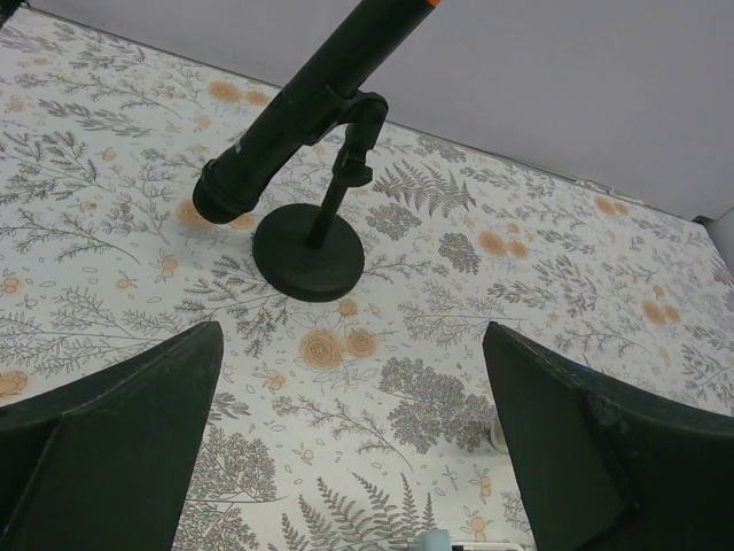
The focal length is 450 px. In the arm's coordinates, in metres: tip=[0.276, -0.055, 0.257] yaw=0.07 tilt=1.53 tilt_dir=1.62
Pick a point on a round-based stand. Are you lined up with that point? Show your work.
Round-based stand: at (310, 274)
Spot straight below the gripper: (235, 486)
Offset right in the picture ~ 0.037 m
Offset up in the picture ~ 0.188 m
Picture right, in the arm's axes = (cos(yaw), sin(yaw)) = (cos(0.07), sin(0.07)) = (0.998, 0.070)
Picture up, in the arm's axes = (-sin(yaw), cos(yaw)) = (-0.070, 0.998)
Move = offset right * picture right + offset up * picture up = 0.037 * (0.998, 0.070) + 0.188 * (-0.070, 0.998) = (0.024, 0.190) m
Goal = tip + move = (0.276, -0.055) + (0.024, 0.190) = (0.300, 0.135) m
Distance to move = sqrt(0.024**2 + 0.190**2) = 0.192 m
Lined up (within 0.02 m)? 0.192 >= 0.02, so no
